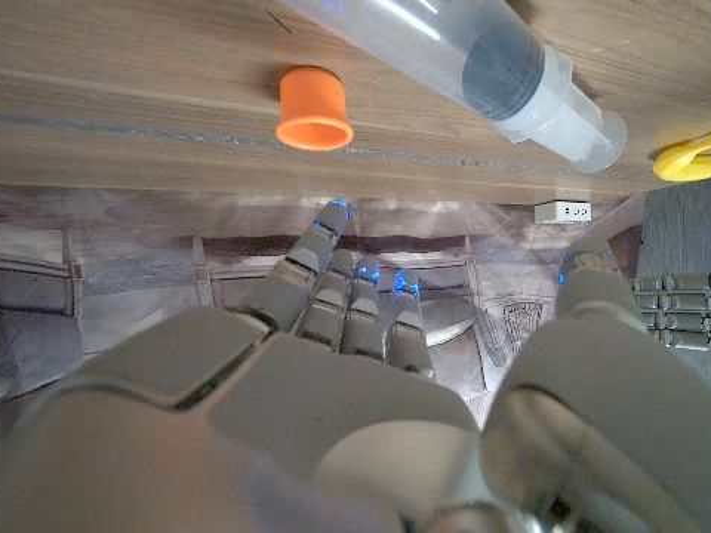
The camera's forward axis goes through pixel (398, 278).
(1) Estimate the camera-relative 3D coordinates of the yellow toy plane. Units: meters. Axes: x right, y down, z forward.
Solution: (0.407, -0.157, 0.459)
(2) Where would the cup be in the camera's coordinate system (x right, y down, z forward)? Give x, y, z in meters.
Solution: (-0.060, -0.110, 0.233)
